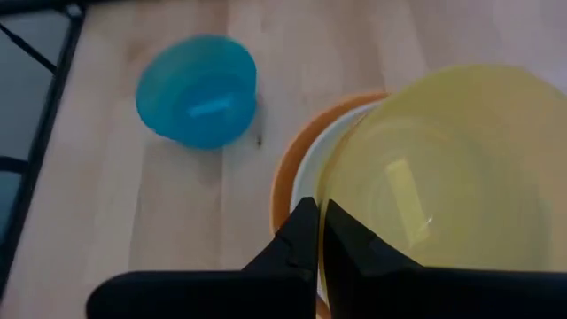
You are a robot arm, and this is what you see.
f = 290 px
> If you swept your gaze across the photo from one side edge to the other, which edge, left or right, should you start from to reach the blue bowl @ (197, 89) as late as possible?
right
> Suppose the planner flips the frame vertically. Which side, left or right, holds the yellow bowl @ (452, 168)?
right
> If the image were rotated by two quarter turns, would the yellow bowl @ (452, 168) sit on the right or left?
left
